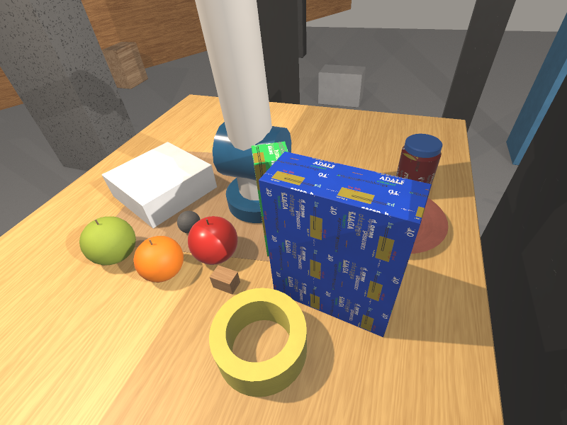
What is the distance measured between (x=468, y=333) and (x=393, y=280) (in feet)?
0.54

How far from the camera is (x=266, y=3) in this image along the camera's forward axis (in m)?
1.48

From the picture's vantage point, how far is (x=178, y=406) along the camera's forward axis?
36.3 cm

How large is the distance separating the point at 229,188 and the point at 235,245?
0.14 metres

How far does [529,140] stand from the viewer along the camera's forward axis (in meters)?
1.75

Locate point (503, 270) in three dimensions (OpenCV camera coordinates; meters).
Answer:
(0.564, 0.148, 0.815)

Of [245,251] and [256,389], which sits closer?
[256,389]

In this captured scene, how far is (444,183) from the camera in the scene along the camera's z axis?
24.67 inches

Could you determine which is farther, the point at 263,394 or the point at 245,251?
the point at 245,251

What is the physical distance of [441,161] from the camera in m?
0.68

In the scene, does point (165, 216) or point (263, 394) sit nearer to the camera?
point (263, 394)

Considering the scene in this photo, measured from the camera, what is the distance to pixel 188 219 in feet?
1.77

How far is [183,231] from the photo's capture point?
1.797 ft

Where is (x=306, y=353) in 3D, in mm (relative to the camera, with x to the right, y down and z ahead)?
(29, 176, 396)

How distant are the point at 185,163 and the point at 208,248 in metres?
0.24

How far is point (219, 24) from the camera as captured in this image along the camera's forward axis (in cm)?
37.0

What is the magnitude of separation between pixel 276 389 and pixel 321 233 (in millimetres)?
185
